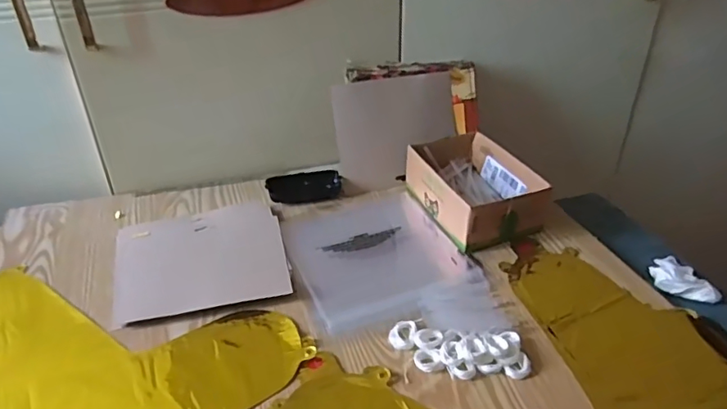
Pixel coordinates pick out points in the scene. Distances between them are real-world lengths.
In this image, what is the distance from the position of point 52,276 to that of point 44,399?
19.5cm

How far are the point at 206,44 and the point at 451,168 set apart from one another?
1.309ft

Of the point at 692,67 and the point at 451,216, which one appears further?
the point at 692,67

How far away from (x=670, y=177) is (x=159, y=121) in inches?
49.10

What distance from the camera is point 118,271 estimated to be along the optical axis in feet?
2.200

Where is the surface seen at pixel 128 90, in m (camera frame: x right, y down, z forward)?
(-0.325, -0.158, 0.750)

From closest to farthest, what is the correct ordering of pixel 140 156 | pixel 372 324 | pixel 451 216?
1. pixel 372 324
2. pixel 451 216
3. pixel 140 156

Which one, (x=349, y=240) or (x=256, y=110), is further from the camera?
(x=256, y=110)

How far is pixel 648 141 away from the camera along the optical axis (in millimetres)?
1380

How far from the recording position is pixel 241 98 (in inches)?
31.97

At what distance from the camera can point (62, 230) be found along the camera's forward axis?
2.479ft

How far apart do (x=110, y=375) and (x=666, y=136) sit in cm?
134.5

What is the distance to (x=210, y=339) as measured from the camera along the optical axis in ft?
1.916

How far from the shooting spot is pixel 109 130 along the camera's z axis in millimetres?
769

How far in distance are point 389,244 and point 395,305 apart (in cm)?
11.3

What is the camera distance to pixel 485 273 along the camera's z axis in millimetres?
668

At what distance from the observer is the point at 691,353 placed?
0.565 m

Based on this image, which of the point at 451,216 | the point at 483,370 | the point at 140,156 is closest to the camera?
the point at 483,370

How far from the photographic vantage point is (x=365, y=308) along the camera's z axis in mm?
627

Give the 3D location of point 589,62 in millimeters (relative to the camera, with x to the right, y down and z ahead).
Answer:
(406, -256, 975)

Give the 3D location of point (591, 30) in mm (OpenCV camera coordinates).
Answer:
(394, -300, 935)

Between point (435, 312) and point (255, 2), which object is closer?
point (435, 312)

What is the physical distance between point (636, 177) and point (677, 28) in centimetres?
39.6
